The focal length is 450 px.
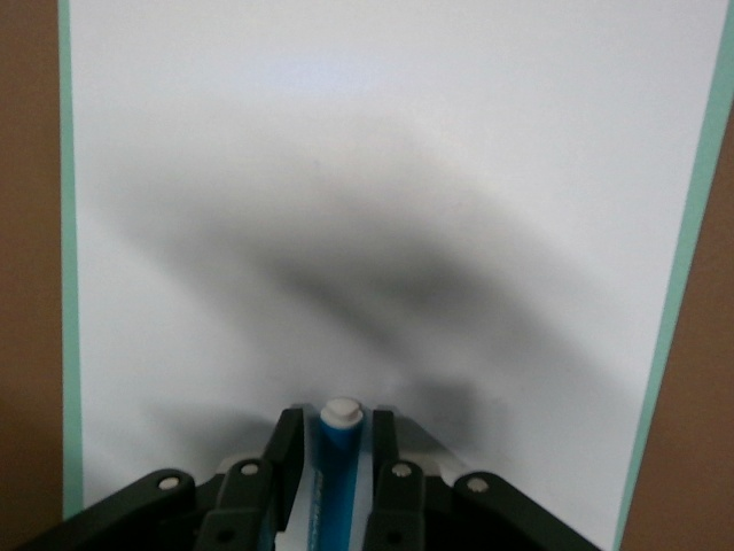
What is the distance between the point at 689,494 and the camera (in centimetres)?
16.5

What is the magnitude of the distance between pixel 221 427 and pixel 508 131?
5.89 inches

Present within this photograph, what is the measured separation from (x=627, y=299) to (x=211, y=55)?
0.541 ft

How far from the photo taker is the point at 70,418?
0.571 feet

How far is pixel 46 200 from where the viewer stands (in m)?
0.16

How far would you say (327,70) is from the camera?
0.481 ft

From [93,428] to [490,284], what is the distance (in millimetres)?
163

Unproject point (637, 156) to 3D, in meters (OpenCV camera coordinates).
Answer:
(0.088, -0.040, 0.145)

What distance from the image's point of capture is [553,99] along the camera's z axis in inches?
5.67

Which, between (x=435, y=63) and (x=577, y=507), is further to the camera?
(x=577, y=507)

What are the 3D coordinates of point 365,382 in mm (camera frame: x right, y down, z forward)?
(-2, 39, 164)

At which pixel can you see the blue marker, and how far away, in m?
(336, 466), 0.154 m

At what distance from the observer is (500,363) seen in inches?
6.28

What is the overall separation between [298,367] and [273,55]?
0.11 m

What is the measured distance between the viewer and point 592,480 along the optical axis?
0.17m

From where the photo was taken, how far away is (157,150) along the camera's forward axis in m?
0.15
